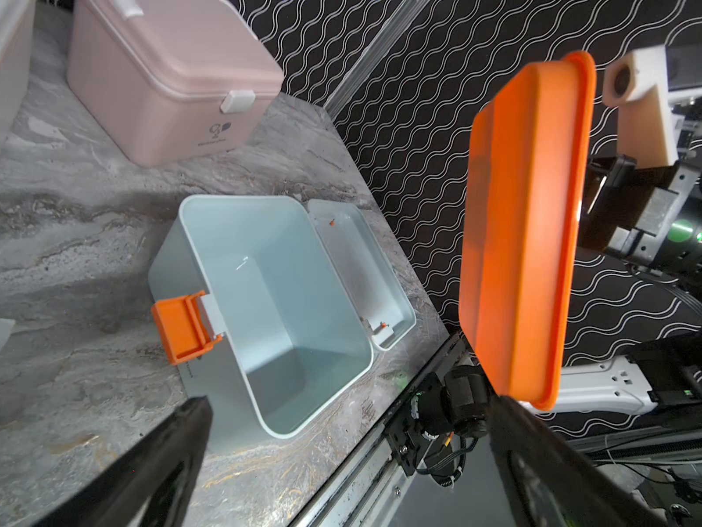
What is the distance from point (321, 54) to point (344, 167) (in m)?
0.274

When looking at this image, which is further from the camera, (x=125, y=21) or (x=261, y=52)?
(x=261, y=52)

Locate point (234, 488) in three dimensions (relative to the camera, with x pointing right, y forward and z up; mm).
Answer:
(-116, 305, -209)

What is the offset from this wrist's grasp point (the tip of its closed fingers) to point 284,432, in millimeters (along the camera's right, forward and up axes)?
(-54, 149, -82)

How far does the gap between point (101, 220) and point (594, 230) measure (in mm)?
485

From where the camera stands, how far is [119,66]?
1.024 feet

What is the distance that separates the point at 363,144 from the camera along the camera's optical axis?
88.3cm

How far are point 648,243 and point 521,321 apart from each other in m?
0.111

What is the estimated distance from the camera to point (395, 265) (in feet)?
2.402

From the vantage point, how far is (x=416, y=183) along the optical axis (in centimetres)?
79.6

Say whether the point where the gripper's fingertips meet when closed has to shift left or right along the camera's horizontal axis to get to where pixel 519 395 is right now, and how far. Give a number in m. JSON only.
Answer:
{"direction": "right", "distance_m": 0.122}

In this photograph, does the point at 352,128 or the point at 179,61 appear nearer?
the point at 179,61

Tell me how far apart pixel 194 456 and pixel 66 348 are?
0.879 feet

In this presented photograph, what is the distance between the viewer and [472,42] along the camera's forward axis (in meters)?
0.666

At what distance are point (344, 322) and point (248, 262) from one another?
0.574 ft

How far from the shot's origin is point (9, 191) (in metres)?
0.284

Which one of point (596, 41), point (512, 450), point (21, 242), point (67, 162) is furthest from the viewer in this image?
point (596, 41)

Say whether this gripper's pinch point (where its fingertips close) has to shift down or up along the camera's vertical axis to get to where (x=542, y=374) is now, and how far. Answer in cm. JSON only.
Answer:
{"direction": "down", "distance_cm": 2.7}

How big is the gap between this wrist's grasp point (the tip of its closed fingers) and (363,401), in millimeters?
402

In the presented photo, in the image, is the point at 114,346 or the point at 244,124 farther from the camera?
the point at 244,124

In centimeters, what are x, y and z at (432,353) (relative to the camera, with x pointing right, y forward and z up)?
(18.2, 66.4, -18.5)

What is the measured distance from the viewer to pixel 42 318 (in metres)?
0.263

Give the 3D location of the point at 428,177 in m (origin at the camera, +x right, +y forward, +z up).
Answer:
(0.206, 0.772, 0.216)

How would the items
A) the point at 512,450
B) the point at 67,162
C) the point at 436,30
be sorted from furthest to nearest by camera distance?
1. the point at 436,30
2. the point at 67,162
3. the point at 512,450

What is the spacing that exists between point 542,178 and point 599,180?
95mm

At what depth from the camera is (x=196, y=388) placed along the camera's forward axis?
28.6 cm

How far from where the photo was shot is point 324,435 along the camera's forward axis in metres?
0.398
